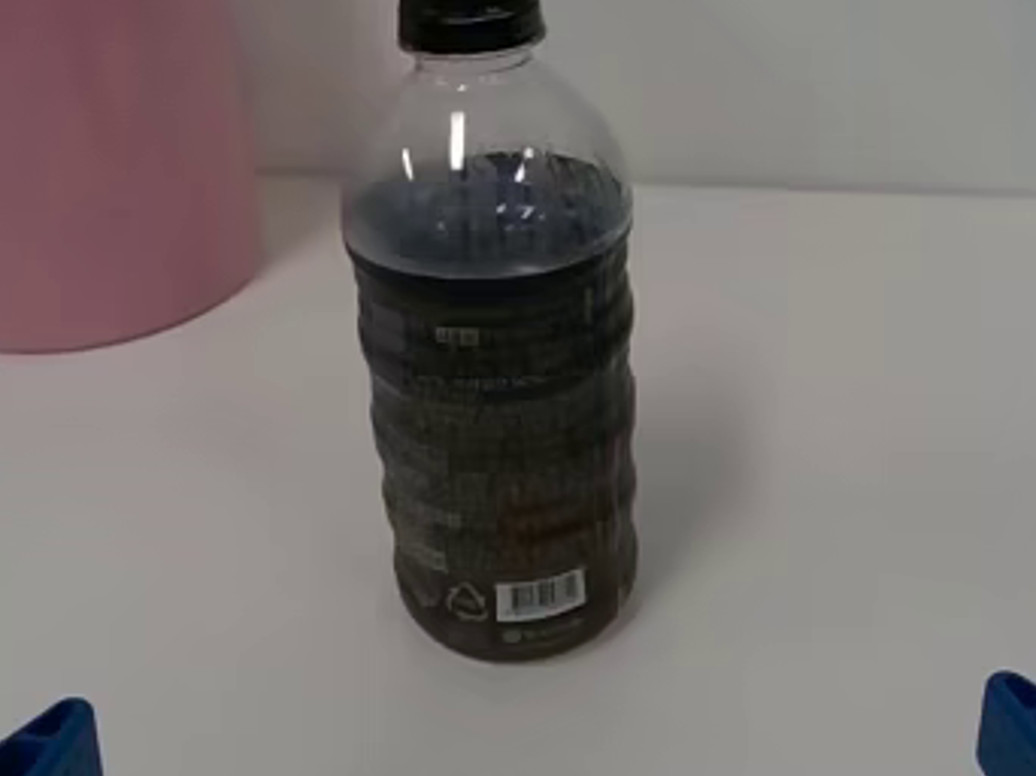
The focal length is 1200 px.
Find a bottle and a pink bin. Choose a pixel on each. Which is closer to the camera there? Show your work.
Bottle: pixel (495, 319), depth ≈ 26.4 cm
Pink bin: pixel (46, 13), depth ≈ 41.3 cm
Compare the depths: 26.4 < 41.3
Closer to the camera: bottle
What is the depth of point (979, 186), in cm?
56.0
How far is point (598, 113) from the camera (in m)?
0.575
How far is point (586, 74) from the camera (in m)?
0.566
